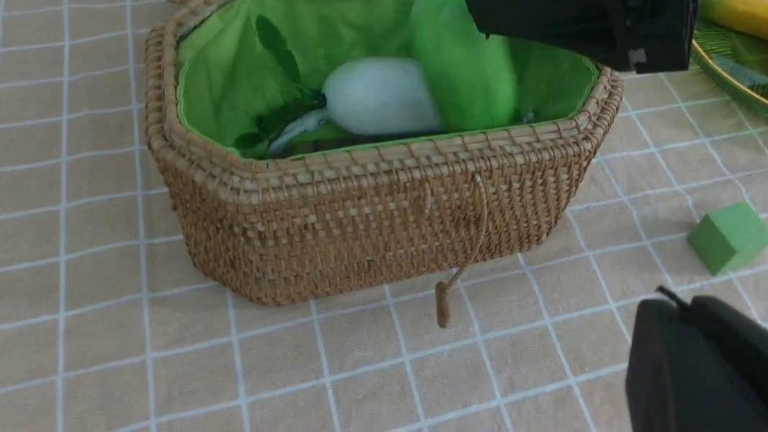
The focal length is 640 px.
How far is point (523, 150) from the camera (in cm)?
35.0
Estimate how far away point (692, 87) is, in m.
0.602
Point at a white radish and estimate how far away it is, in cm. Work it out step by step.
Pixel: (378, 94)
Edges: (326, 98), (432, 94)
Apparent size = √((432 - 326)² + (98 - 94)²) = 106 px
True size ≈ 6.9 cm
Depth = focal length × true size / apparent size = 640 × 6.9 / 106 = 41.7 cm
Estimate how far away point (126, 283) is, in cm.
41.3
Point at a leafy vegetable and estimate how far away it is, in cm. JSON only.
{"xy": [464, 59], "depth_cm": 38.3}
